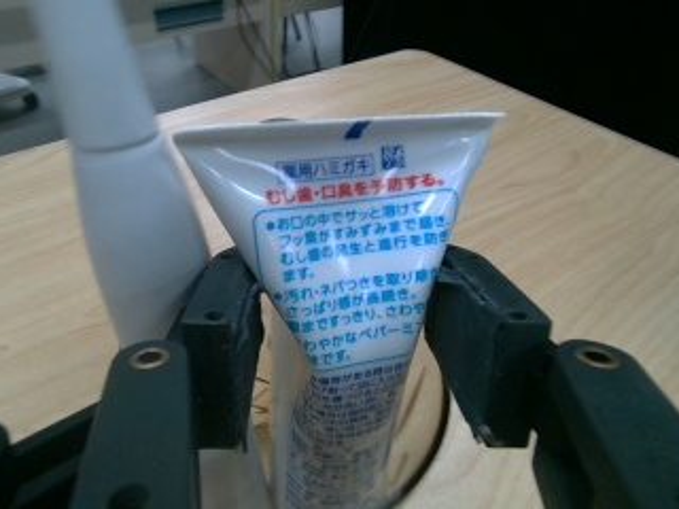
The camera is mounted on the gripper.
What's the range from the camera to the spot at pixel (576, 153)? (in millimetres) 396 millimetres
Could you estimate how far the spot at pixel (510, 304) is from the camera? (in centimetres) 8.0 centimetres
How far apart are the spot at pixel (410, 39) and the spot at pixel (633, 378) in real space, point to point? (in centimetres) 95.6 centimetres
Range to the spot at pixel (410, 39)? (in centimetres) 91.1 centimetres
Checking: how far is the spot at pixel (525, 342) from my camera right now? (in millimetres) 75 millimetres
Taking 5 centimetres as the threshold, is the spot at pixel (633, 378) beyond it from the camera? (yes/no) yes
